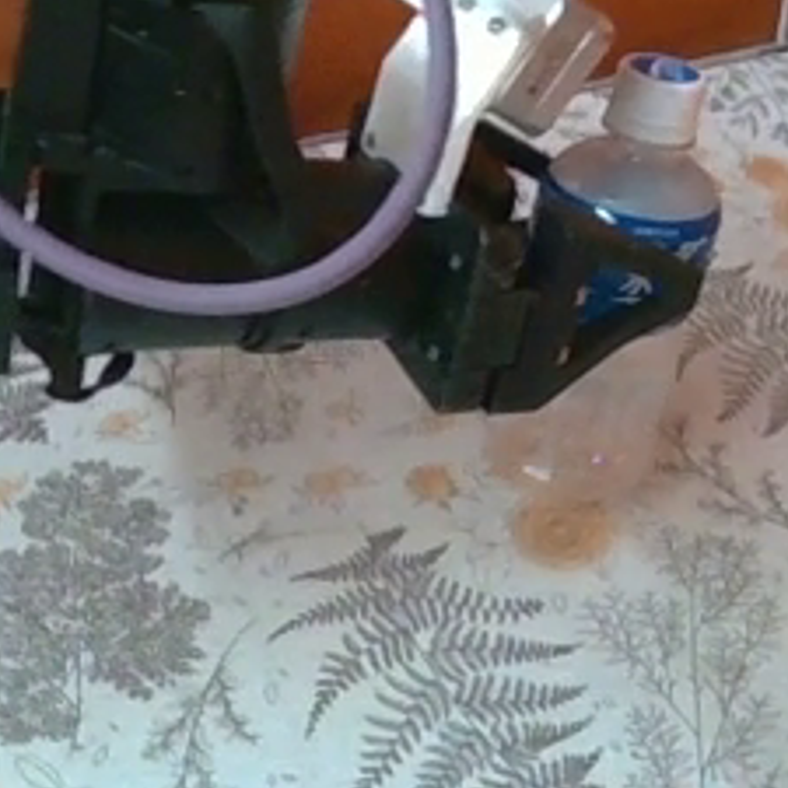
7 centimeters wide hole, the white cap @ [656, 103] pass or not yep
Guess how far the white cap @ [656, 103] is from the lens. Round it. From the viewpoint of this photo, the white cap @ [656, 103] is 0.44 meters away.
